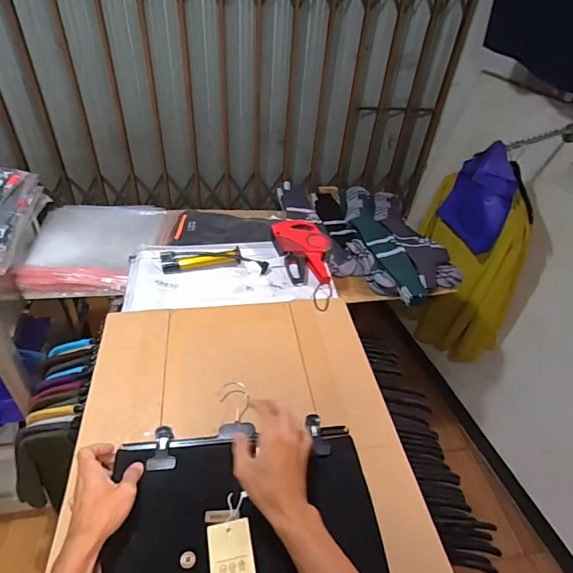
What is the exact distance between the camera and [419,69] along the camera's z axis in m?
1.853

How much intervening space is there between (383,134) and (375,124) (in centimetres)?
7.3

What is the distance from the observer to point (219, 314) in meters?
0.853

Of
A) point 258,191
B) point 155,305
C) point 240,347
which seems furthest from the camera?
point 258,191

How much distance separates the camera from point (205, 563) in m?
0.506

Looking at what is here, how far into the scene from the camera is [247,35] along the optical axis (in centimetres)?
170.8

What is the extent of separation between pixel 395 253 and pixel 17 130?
5.669 ft

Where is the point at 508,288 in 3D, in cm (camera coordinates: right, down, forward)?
(75.8, 0.8, 139.2)

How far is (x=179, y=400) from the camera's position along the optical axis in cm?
68.9

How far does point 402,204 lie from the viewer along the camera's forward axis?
2.252 meters

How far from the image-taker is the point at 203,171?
6.663 ft

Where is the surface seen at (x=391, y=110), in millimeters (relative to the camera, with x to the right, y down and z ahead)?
(510, -852, 1967)

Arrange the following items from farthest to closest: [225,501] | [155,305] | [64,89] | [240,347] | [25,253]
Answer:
[64,89], [25,253], [155,305], [240,347], [225,501]

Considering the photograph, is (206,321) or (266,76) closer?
(206,321)

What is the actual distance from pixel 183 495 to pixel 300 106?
5.835ft

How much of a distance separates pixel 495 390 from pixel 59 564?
1.641 meters

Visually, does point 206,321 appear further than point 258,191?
No

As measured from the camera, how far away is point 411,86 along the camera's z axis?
1.893 m

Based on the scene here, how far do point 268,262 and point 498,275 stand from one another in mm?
859

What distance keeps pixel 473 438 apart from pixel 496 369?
0.309 meters

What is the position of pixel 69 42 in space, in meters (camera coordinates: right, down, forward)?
(-0.864, -0.971, 1.622)

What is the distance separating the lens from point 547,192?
57.57 inches
